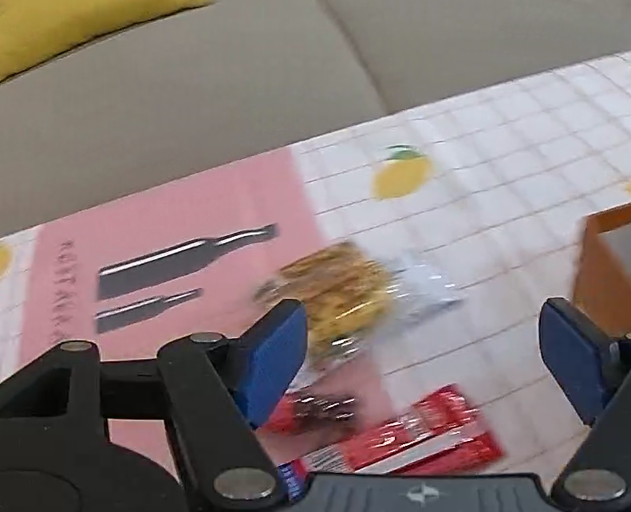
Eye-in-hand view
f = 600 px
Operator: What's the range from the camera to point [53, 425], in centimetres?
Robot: 7 cm
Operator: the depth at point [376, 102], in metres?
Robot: 0.67 m
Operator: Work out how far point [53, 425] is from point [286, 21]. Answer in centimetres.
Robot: 86 cm
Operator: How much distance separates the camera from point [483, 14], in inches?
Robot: 29 in
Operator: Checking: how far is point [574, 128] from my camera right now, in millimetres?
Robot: 541 mm
